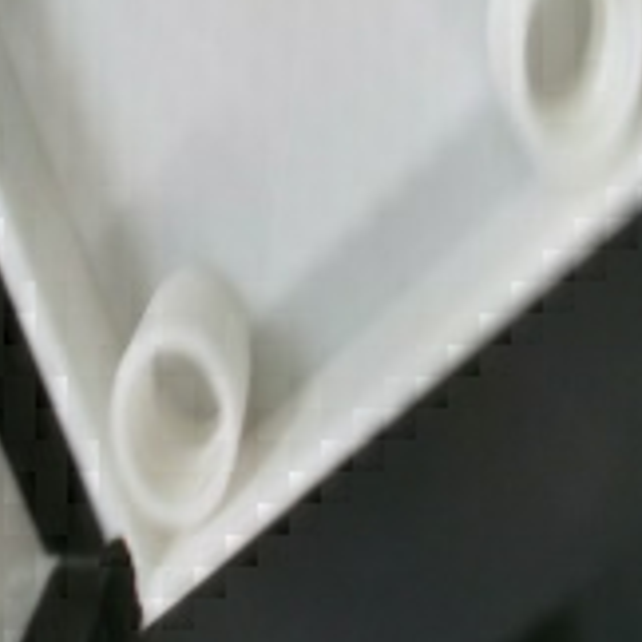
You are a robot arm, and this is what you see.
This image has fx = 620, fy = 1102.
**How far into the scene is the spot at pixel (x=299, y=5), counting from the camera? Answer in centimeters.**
17.2 cm.

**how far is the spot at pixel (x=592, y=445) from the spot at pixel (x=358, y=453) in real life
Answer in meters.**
0.074 m.

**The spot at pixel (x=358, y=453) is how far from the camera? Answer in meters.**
0.199 m.

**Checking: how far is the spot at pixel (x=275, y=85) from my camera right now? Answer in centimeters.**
17.6 cm.

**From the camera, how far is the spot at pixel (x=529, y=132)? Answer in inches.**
5.9 in.

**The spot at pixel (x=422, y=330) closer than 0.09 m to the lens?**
No.

